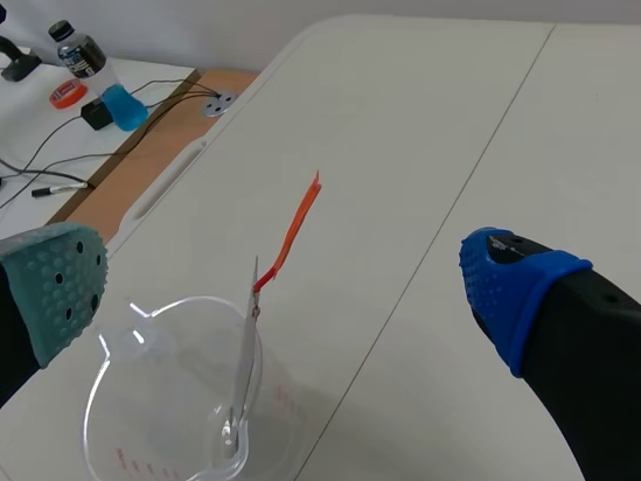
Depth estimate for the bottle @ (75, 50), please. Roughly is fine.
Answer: 805 millimeters
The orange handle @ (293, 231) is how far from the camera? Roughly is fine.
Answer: 350 millimeters
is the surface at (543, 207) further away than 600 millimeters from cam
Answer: no
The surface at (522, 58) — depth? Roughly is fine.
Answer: 381 millimeters
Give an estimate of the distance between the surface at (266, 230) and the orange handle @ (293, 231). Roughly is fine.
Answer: 30 millimeters
